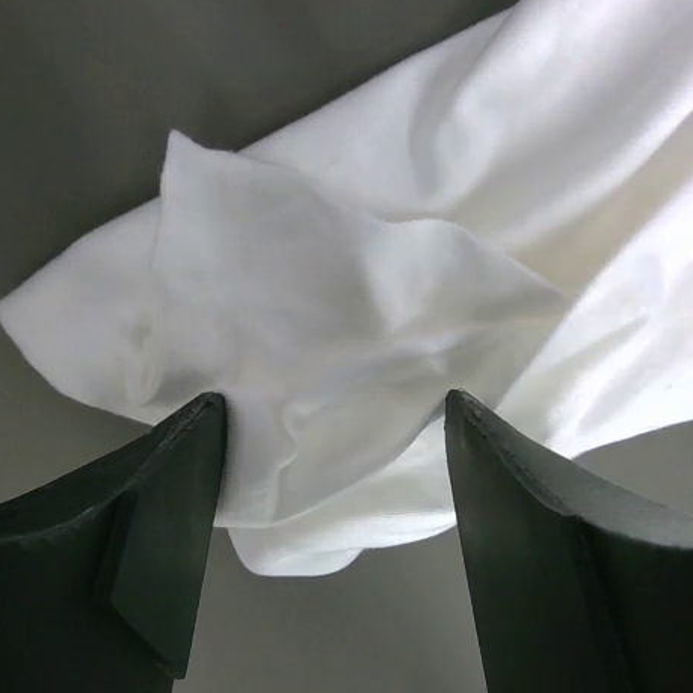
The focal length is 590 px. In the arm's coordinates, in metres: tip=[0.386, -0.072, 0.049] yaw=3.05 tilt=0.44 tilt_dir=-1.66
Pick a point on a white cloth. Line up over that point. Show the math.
White cloth: at (544, 221)
Where the gripper would land: (333, 406)
Error right in the image ≈ 0.049 m
Error up in the image ≈ 0.046 m
Image right, in the arm's axes = (cos(yaw), sin(yaw)) = (cos(3.05), sin(3.05)) = (-0.996, 0.091)
Image up, in the arm's axes = (-sin(yaw), cos(yaw)) = (-0.091, -0.996)
Move = error right * image right + error up * image up = 0.049 * (-0.996, 0.091) + 0.046 * (-0.091, -0.996) = (-0.053, -0.041) m
New position = tip + move = (0.386, -0.072) + (-0.053, -0.041) = (0.333, -0.113) m
Distance to move = sqrt((-0.053)^2 + (-0.041)^2) = 0.067 m
Lined up already (within 0.02 m)? 0.067 >= 0.02, so no
